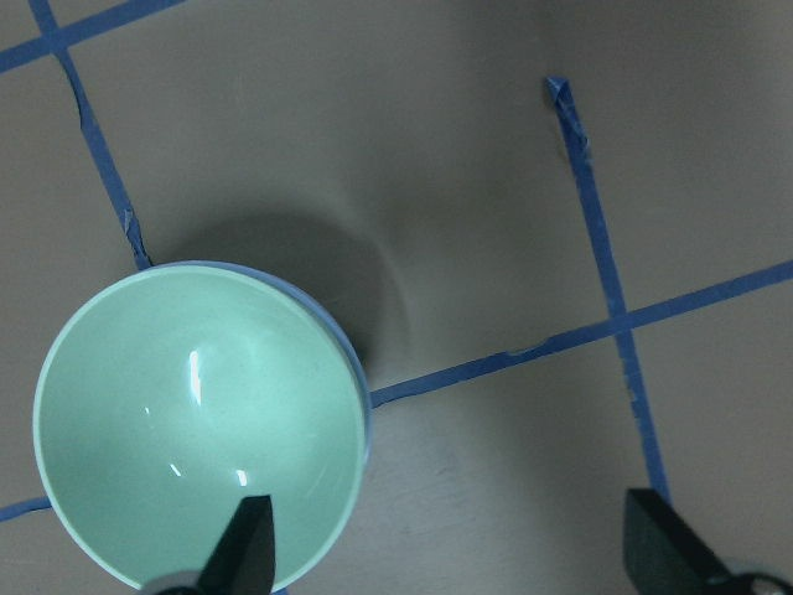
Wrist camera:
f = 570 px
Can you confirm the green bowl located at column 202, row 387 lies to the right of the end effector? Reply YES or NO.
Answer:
NO
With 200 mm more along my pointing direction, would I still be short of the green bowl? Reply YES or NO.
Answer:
NO
